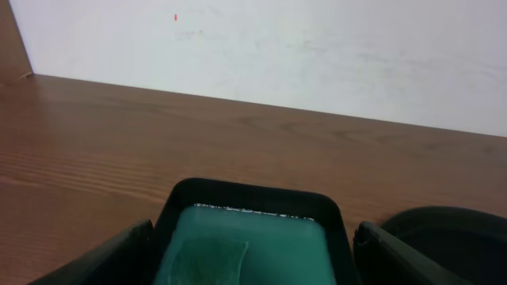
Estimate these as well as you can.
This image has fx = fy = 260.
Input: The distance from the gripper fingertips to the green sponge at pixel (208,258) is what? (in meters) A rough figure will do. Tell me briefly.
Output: roughly 0.18 meters
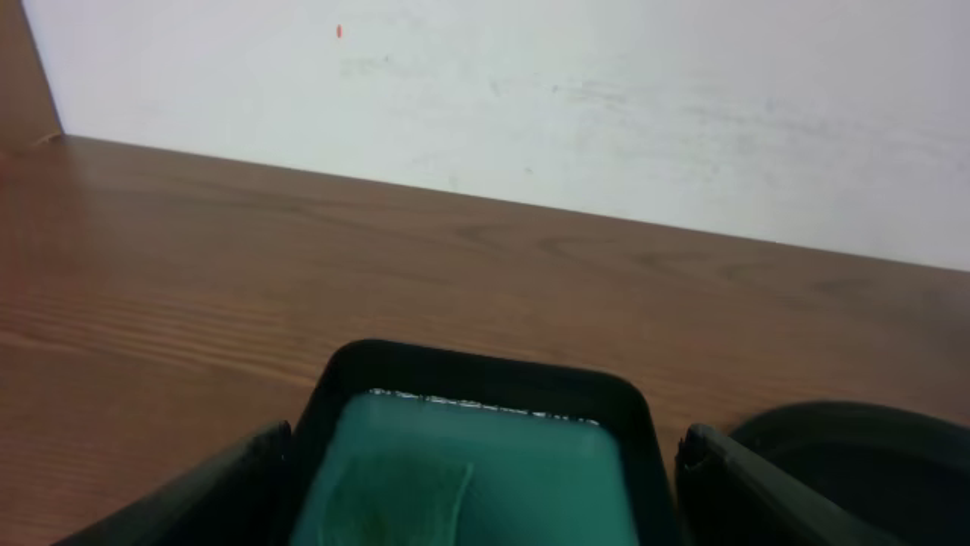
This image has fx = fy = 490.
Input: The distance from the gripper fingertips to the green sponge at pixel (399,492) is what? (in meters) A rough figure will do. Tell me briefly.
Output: roughly 0.17 meters
